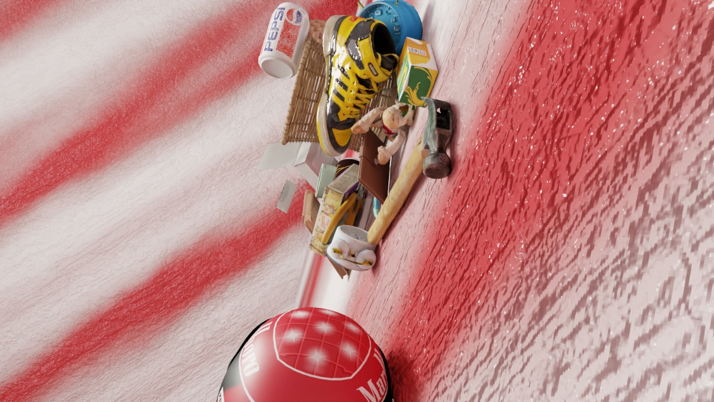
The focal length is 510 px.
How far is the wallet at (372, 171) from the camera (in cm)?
87.9
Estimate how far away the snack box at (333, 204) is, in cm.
102.1
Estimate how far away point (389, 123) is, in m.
0.793
